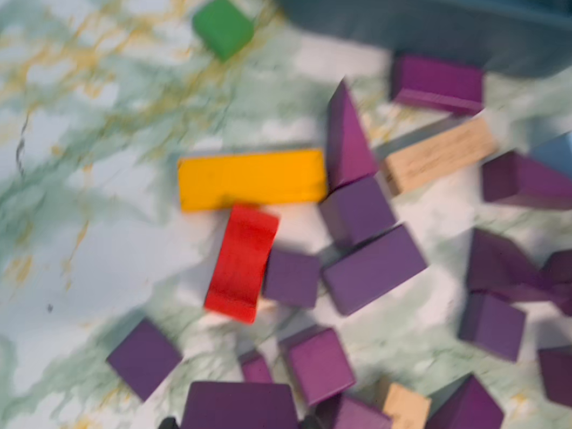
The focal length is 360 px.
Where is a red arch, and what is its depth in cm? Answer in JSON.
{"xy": [241, 263], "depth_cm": 21.3}
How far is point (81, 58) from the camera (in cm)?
24.0
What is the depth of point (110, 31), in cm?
24.5
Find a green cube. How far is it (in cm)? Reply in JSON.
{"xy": [223, 27], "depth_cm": 23.6}
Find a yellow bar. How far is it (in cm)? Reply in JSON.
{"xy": [252, 178], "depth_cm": 22.1}
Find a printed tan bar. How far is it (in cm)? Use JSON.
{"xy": [437, 154], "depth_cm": 23.5}
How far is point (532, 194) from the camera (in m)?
0.22
